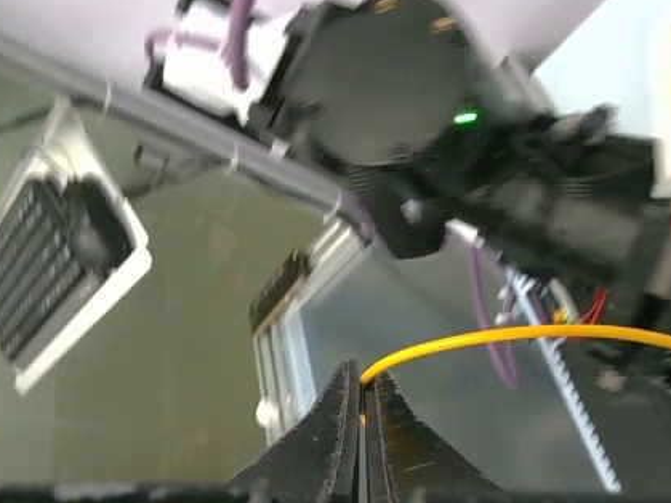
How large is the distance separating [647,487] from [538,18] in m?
0.53

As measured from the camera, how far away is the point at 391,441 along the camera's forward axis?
9.2 centimetres

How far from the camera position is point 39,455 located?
162.9 centimetres

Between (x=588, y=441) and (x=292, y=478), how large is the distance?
20.51 inches

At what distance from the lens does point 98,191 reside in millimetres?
671

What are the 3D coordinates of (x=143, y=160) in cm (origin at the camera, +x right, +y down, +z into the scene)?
(-22.1, -10.3, 74.3)

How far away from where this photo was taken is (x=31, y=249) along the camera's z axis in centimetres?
75.7

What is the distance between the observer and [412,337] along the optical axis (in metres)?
0.76

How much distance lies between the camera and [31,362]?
0.86 metres

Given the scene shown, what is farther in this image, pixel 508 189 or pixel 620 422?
pixel 620 422

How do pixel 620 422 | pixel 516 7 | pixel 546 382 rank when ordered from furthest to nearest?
pixel 516 7 > pixel 546 382 > pixel 620 422

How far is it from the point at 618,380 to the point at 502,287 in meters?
0.45

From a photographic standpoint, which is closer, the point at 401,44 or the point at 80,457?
the point at 401,44

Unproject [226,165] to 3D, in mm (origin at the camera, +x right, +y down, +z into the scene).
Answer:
(-125, -98, 742)

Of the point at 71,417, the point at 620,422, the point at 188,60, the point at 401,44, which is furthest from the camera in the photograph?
the point at 71,417

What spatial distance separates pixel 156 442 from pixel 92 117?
125.5cm

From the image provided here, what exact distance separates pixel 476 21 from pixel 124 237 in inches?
18.09

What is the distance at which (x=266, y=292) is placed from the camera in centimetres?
104.5

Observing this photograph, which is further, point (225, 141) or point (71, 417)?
point (71, 417)

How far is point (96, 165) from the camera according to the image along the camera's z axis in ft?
2.21

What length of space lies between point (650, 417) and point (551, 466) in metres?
0.10

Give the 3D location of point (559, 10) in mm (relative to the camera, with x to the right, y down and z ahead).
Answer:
(260, -279, 734)

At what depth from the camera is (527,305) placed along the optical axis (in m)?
0.63
